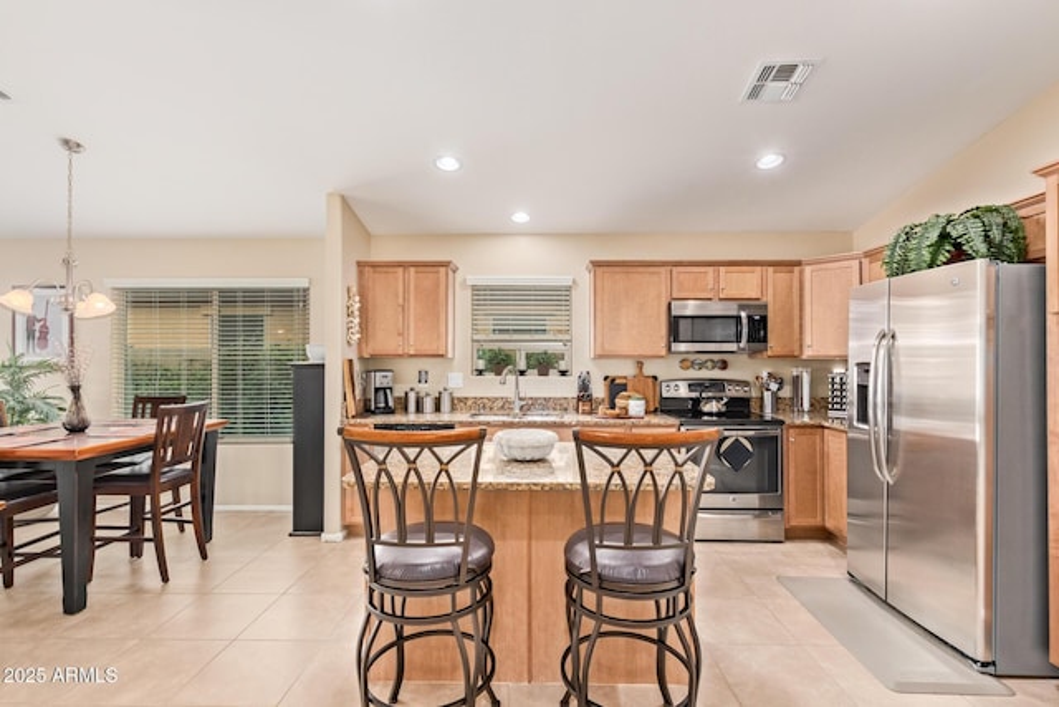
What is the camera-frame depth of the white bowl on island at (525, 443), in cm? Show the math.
Opposite edges: (493, 440), (558, 440)
Real span across the view: about 28.8 cm
Apparent span = 558 - 493 = 65 px
Focal length: about 540 px
Distance from the camera = focal length * real span / apparent span = 540 * 28.8 / 65 = 239.3 cm
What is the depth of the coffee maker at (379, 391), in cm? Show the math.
Opposite edges: (379, 369), (379, 413)
Real span across the view: about 39.6 cm
Apparent span = 413 - 369 = 44 px
Distance from the camera = focal length * real span / apparent span = 540 * 39.6 / 44 = 486.0 cm
